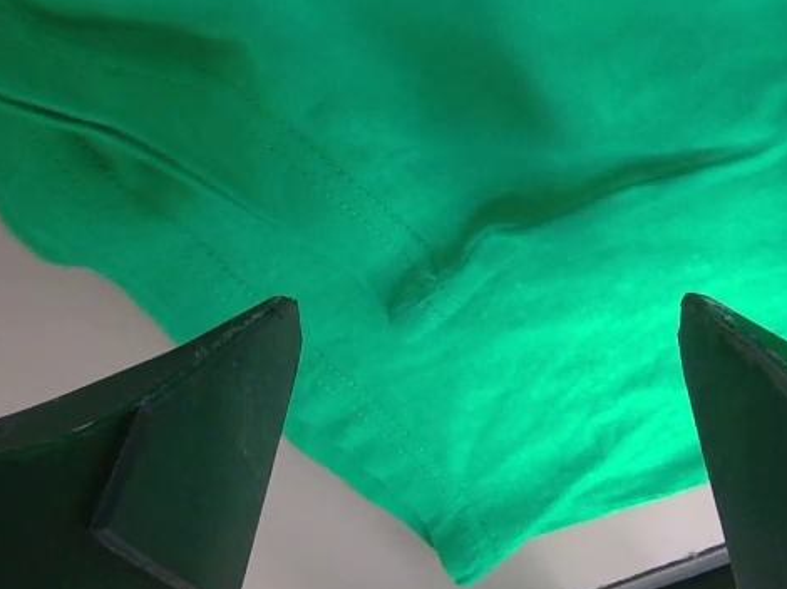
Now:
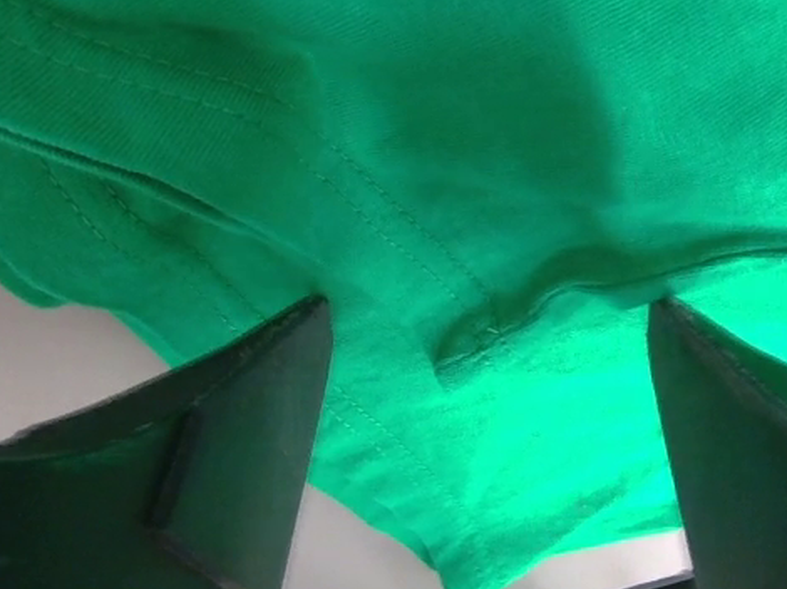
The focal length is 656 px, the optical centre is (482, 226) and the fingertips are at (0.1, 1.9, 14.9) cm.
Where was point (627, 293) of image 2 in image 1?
[545, 233]
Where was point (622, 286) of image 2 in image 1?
[538, 227]
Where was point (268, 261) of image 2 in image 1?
[242, 229]
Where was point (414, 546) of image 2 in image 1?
[412, 522]
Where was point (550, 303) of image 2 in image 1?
[478, 248]
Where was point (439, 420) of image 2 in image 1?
[411, 382]
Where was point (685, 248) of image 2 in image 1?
[588, 185]
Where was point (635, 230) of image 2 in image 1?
[541, 172]
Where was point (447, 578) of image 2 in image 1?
[444, 552]
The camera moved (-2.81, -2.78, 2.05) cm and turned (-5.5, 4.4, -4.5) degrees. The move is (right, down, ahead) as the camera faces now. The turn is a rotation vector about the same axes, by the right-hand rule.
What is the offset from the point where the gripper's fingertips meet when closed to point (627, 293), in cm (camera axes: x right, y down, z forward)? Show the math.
Same point in image 1: (545, 233)
Lens distortion: small
Corrected for the turn = (545, 233) rotated by (5.5, -4.4, 4.5) degrees = (496, 173)
Shift in x = 496 - 627 = -131 px
Pixels from centre = 496 - 482 = 14 px
Depth = (focal length · move right - pixels from centre · move ahead) / shift = (656 · (-2.81) - 14 · 2.05) / (-131) = (-1843.36 - 28.7) / (-131) = -1872.06 / (-131) = 14.3 cm
Right of the camera = (x - centre x) · depth / focal length = (627 - 482) · 14.3 / 656 = 3.2 cm
Down from the camera = (y - centre y) · depth / focal length = (293 - 226) · 14.3 / 656 = 1.5 cm
From the fingertips = (right, down, depth) - fingertips = (3.2, 1.5, 14.3) - (0.1, 1.9, 14.9) = (3.1, -0.4, -0.6) cm
Would the fingertips close on that exact spot? maybe
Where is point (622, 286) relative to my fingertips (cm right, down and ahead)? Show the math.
Same point in image 1: (538, 227)
Lens distortion: small
Corrected for the turn = (538, 227) rotated by (5.5, -4.4, 4.5) degrees = (490, 166)
Shift in x = 490 - 622 = -132 px
Pixels from centre = 490 - 482 = 8 px
Depth = (focal length · move right - pixels from centre · move ahead) / shift = (656 · (-2.81) - 8 · 2.05) / (-132) = (-1843.36 - 16.4) / (-132) = -1859.76 / (-132) = 14.1 cm
Right of the camera = (x - centre x) · depth / focal length = (622 - 482) · 14.1 / 656 = 3.0 cm
Down from the camera = (y - centre y) · depth / focal length = (286 - 226) · 14.1 / 656 = 1.3 cm
From the fingertips = (right, down, depth) - fingertips = (3.0, 1.3, 14.1) - (0.1, 1.9, 14.9) = (2.9, -0.6, -0.8) cm
Would the fingertips close on that exact spot? maybe
